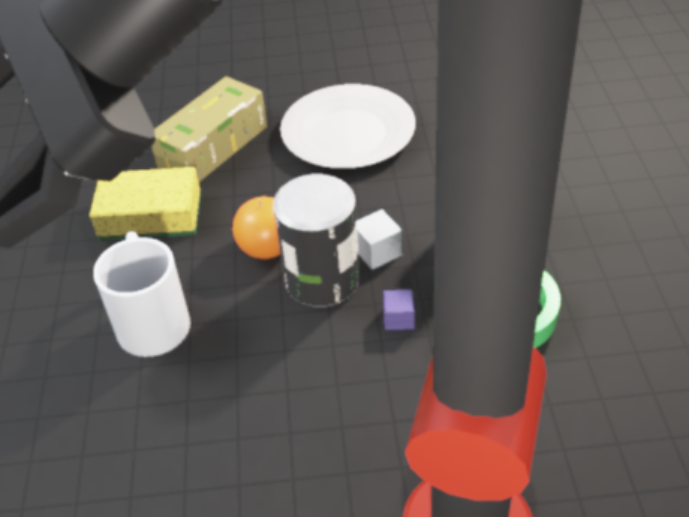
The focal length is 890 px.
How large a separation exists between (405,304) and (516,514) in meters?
0.226

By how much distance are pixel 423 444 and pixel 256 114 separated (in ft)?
1.953

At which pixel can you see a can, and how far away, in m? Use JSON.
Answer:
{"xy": [318, 239], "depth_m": 0.788}

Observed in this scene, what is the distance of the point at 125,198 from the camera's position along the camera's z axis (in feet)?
3.040

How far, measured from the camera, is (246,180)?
3.262 ft

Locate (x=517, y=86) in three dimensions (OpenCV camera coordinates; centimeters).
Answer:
(6.7, -6.7, 34.9)

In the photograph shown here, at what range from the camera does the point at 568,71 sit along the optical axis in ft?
1.176

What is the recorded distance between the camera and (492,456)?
51.6 cm

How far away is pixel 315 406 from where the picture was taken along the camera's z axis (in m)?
0.779

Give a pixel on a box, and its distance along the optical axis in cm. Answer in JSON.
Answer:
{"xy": [210, 128], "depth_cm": 97.9}

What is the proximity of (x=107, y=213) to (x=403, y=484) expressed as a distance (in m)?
0.417

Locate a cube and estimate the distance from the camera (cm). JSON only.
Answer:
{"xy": [378, 239], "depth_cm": 86.8}

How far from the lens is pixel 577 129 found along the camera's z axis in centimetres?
102.3

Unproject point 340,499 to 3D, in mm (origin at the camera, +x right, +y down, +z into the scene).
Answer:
(-3, 193, 716)

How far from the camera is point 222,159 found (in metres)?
1.015

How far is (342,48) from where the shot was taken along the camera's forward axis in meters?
1.167
